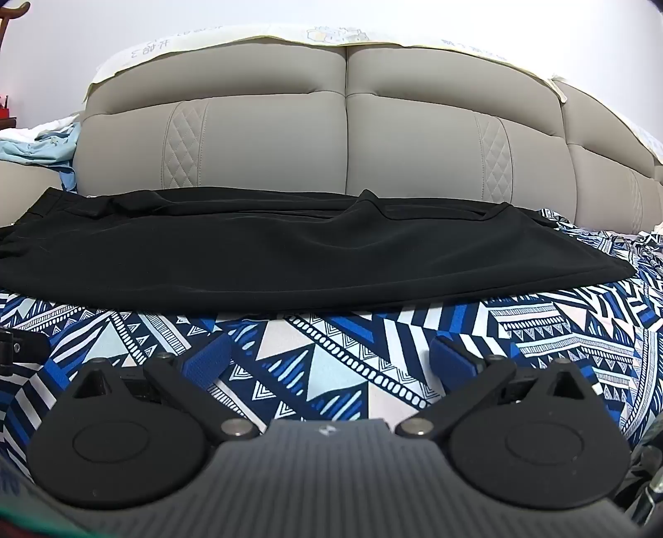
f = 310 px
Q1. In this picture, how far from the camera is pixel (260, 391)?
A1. approx. 0.138 meters

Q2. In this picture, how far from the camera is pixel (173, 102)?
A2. approx. 0.569 meters

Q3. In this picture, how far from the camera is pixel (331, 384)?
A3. approx. 0.146 meters

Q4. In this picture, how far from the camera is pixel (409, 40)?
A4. approx. 0.575 meters

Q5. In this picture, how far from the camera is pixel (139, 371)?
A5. approx. 0.079 meters

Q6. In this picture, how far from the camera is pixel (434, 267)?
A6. approx. 0.226 meters

